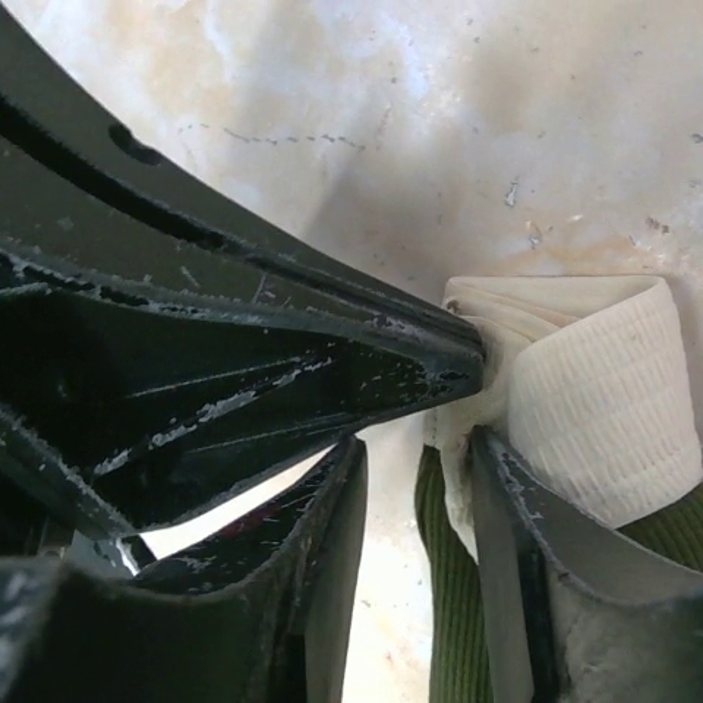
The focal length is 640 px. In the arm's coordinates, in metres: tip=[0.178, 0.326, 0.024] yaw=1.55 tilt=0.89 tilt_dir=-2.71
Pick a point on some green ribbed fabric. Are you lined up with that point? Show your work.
Green ribbed fabric: pixel (692, 533)
Spot straight below the gripper: (430, 438)
Error right in the picture ≈ 0.060 m
Error up in the picture ≈ -0.013 m
Picture right, in the arm's axes = (cos(yaw), sin(yaw)) = (cos(1.55), sin(1.55)) = (0.021, 1.000)
Picture up, in the arm's axes = (-sin(yaw), cos(yaw)) = (-1.000, 0.021)
Move = error right × picture right + error up × picture up = 0.060 × (0.021, 1.000) + (-0.013) × (-1.000, 0.021) = (0.014, 0.060) m
New position = tip + move = (0.178, 0.326) + (0.014, 0.060) = (0.192, 0.386) m
Distance to move = √(0.014² + 0.060²) = 0.062 m
Lined up (within 0.02 m)? 0.062 ≥ 0.02, so no
